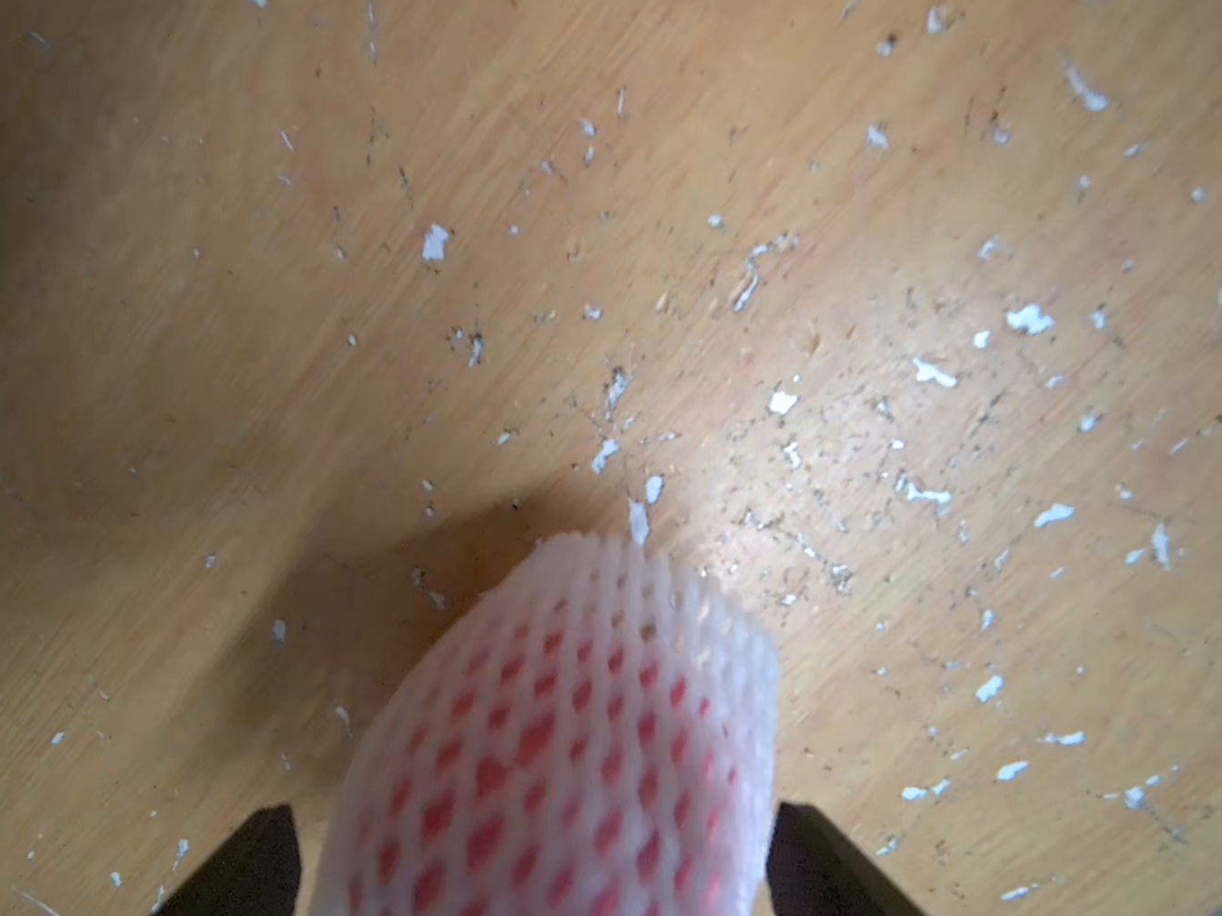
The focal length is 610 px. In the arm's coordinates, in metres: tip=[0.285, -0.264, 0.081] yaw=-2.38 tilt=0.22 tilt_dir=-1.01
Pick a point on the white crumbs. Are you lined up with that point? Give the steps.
White crumbs: at (1028, 319)
Spot straight below the gripper: (522, 823)
Offset right in the picture ≈ 0.127 m
Offset up in the picture ≈ 0.074 m
Picture right, in the arm's axes = (cos(yaw), sin(yaw)) = (cos(-2.38), sin(-2.38)) = (-0.724, -0.690)
Picture up, in the arm's axes = (-sin(yaw), cos(yaw)) = (0.690, -0.724)
Move = offset right · picture right + offset up · picture up = 0.127 · (-0.724, -0.690) + 0.074 · (0.690, -0.724) = (-0.041, -0.141) m
Goal = tip + move = (0.285, -0.264) + (-0.041, -0.141) = (0.244, -0.405) m
Length of the move = √((-0.041)² + (-0.141)²) = 0.147 m
Lined up (within 0.02 m)? 0.147 ≥ 0.02, so no
